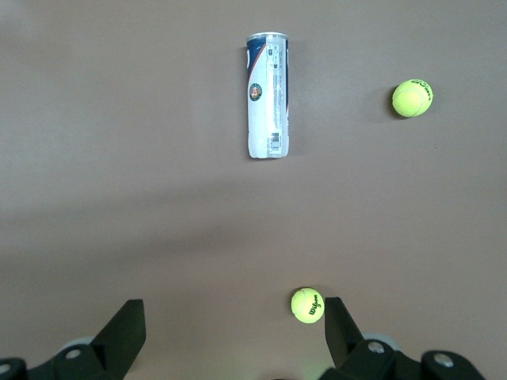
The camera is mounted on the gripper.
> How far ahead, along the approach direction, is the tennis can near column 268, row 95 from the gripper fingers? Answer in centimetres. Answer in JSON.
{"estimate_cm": 38.5}
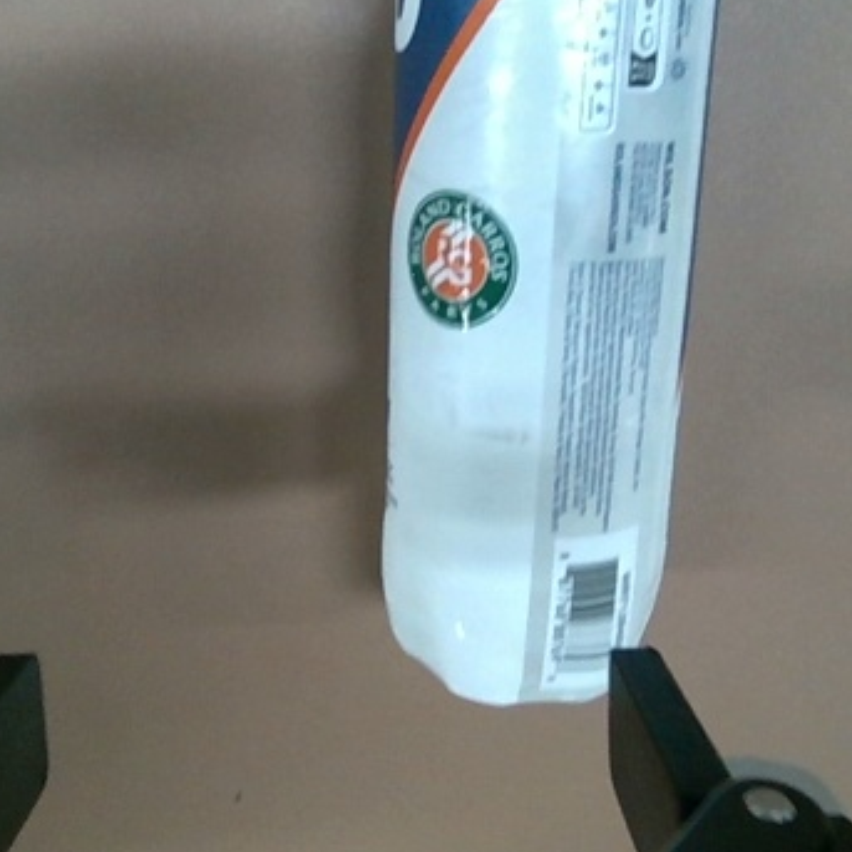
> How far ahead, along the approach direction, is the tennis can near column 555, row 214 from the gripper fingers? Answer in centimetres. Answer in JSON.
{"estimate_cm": 4.6}
